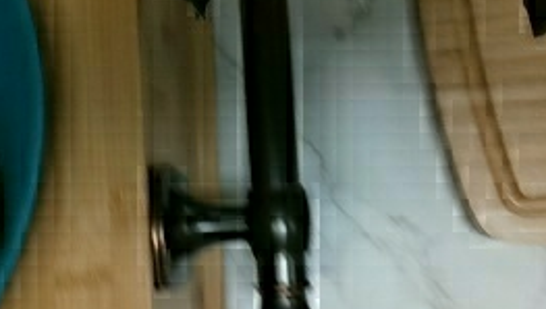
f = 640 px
more distant: the point at (308,3) or the point at (177,216) = point at (308,3)
depth to the black bar handle near (268,108) (cm) = 26.7
camera depth of the point at (480,144) (cm) = 32.5
